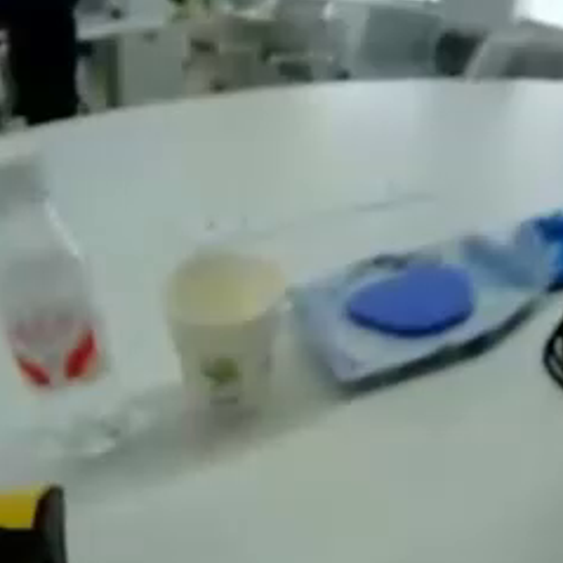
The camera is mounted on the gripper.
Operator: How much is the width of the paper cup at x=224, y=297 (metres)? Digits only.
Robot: 0.054
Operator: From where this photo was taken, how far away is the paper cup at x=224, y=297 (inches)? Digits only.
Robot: 10.4
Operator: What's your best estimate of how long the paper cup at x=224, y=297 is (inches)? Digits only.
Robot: 3.5
